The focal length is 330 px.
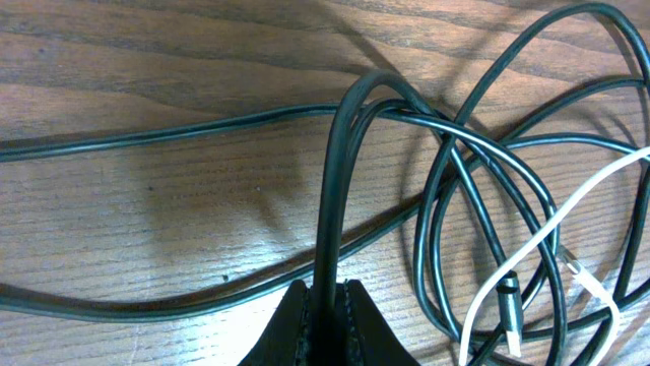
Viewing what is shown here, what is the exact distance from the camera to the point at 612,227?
0.583ft

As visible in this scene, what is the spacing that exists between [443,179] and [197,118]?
0.10 meters

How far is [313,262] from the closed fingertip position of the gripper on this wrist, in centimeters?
3.9

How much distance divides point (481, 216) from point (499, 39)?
80 millimetres

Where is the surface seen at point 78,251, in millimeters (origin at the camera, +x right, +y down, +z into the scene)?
(-86, 24, 113)

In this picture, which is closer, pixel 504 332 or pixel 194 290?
pixel 194 290

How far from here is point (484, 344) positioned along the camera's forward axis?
15.4 cm

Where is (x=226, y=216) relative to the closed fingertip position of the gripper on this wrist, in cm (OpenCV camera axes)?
(-3.7, -2.1, 3.0)

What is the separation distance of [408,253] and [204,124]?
0.328 ft

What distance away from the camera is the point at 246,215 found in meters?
0.13

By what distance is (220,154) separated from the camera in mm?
122

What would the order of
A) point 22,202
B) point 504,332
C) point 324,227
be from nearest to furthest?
point 324,227
point 22,202
point 504,332

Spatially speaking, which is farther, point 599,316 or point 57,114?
point 599,316

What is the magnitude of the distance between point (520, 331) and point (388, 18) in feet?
0.48

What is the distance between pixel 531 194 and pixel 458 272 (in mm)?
53

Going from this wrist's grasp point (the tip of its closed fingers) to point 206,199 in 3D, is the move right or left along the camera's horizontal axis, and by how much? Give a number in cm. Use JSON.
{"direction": "left", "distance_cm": 4.4}

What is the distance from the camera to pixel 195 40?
0.12 m

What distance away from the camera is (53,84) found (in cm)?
10.7

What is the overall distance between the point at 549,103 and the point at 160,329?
198mm

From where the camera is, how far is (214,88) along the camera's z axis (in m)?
0.12

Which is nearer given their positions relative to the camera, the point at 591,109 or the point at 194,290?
the point at 194,290

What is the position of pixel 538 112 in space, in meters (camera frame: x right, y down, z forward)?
(0.099, -0.033, 0.154)

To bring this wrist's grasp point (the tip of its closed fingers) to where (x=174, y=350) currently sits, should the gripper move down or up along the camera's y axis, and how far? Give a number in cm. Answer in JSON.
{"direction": "down", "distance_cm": 3.0}

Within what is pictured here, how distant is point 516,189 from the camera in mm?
145

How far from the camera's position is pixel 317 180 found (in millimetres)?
133

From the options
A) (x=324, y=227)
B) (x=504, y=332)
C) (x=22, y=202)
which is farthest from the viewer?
(x=504, y=332)

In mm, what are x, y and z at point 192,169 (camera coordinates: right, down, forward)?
(-49, -5, 120)
